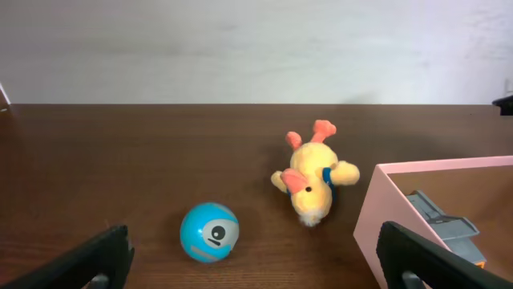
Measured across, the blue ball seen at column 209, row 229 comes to 5 centimetres.
